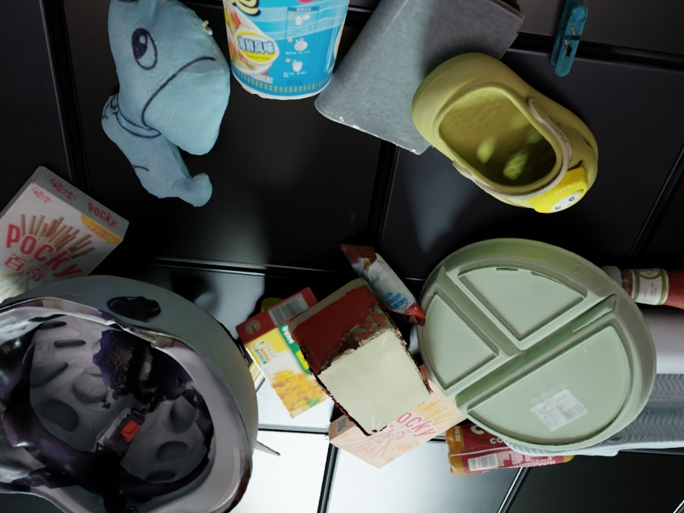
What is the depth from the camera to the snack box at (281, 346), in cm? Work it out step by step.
Edges: (272, 306), (323, 401)
Physical size across the view ~ 10.6 cm
Apparent size = sqrt((323 - 272)**2 + (401 - 306)**2) = 108 px
Focal length ~ 710 px
Distance = focal length * physical size / apparent size = 710 * 10.6 / 108 = 69.7 cm
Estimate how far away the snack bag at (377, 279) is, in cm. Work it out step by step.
Edges: (352, 245), (418, 324)
Physical size across the view ~ 9.6 cm
Apparent size = sqrt((418 - 352)**2 + (324 - 245)**2) = 103 px
Distance = focal length * physical size / apparent size = 710 * 9.6 / 103 = 66.2 cm
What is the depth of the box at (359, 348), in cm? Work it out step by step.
Edges: (322, 300), (398, 418)
Physical size across the view ~ 13.1 cm
Apparent size = sqrt((398 - 322)**2 + (418 - 300)**2) = 140 px
Distance = focal length * physical size / apparent size = 710 * 13.1 / 140 = 66.4 cm
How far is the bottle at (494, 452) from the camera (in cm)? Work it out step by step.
Edges: (450, 469), (572, 455)
Physical size across the view ~ 14.2 cm
Apparent size = sqrt((572 - 450)**2 + (469 - 455)**2) = 123 px
Distance = focal length * physical size / apparent size = 710 * 14.2 / 123 = 82.0 cm
